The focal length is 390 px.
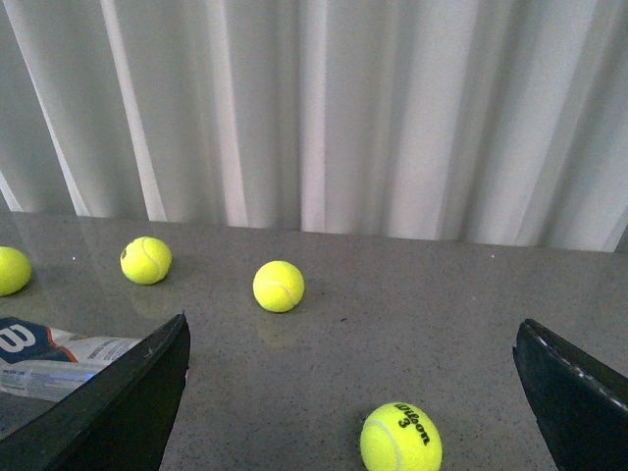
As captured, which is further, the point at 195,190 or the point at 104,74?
the point at 195,190

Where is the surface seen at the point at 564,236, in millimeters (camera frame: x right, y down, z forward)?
(460, -6, 713)

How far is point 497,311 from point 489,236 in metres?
0.221

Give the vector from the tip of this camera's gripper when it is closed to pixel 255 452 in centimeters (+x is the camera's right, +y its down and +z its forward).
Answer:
(-6.2, 17.4, 25.8)

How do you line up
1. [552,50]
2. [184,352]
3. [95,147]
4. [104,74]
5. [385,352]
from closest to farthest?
[184,352] < [385,352] < [552,50] < [104,74] < [95,147]

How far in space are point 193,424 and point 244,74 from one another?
472mm

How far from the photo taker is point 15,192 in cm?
72.4

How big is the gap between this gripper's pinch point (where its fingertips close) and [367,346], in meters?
0.393

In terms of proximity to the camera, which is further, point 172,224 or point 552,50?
point 172,224

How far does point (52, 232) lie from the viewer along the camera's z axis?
0.694 meters

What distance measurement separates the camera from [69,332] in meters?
0.489

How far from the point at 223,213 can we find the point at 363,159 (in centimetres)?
28.5

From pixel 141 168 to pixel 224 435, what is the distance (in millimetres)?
487

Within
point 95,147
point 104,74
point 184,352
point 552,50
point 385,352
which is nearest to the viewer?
point 184,352

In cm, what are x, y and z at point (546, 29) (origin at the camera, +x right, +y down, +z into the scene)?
(32.1, -29.2, 53.7)

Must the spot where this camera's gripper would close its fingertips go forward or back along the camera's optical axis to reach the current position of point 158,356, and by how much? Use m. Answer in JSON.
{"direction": "back", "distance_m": 0.018}

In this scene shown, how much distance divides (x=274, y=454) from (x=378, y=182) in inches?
18.78

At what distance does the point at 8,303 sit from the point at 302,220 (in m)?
0.463

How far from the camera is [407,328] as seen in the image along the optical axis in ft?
1.654

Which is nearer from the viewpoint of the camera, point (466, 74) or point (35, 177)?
point (466, 74)

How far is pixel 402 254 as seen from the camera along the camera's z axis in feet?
2.156

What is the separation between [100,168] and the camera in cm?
70.8

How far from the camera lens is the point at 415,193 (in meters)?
0.676

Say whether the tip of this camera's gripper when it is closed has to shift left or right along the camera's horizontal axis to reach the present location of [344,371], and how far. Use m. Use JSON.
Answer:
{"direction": "right", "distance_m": 0.027}

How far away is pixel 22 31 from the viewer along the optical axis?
21.91 inches

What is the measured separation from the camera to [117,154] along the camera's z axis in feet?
2.322

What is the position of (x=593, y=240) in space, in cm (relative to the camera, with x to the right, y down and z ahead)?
(49.6, 0.1, 69.0)
